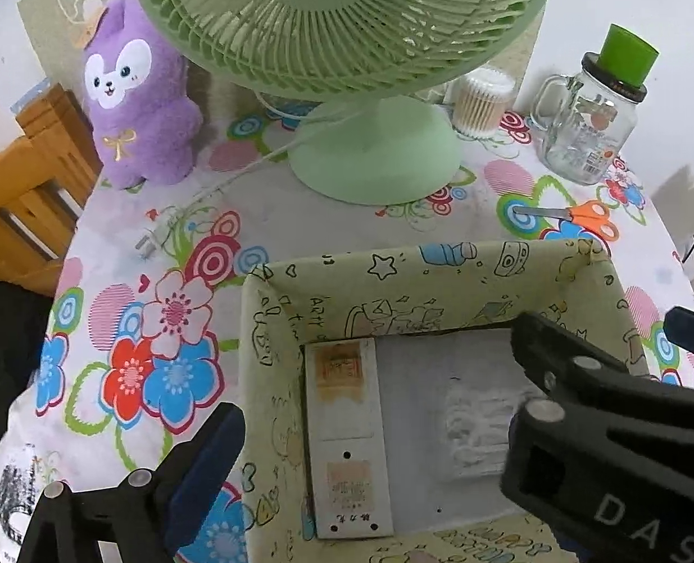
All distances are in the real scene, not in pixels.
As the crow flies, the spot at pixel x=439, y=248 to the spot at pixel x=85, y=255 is 35.3 cm.
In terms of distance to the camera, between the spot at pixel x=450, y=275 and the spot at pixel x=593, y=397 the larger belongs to the spot at pixel x=450, y=275.
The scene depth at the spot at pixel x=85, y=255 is 29.3 cm.
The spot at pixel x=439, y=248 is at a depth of 15.6 cm.
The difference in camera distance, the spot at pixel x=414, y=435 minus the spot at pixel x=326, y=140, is -11.3 cm.
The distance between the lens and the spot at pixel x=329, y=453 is 17.7 cm.
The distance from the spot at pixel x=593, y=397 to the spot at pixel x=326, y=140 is 30.8 cm.
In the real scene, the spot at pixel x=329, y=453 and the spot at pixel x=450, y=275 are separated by 11.8 cm, point to point.
